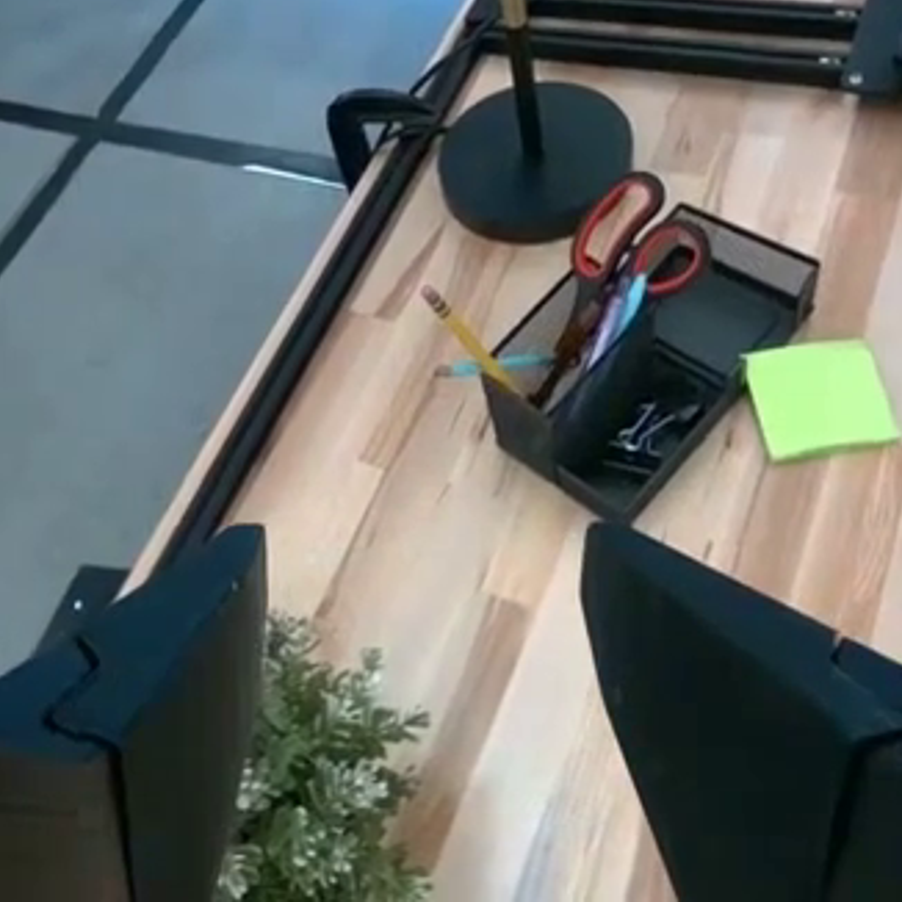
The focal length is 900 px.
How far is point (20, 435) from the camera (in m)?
1.841
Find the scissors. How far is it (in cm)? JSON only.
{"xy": [629, 275], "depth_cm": 50.1}
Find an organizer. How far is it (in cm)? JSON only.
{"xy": [670, 363], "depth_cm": 58.5}
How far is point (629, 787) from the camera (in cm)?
48.9
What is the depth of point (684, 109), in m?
0.728
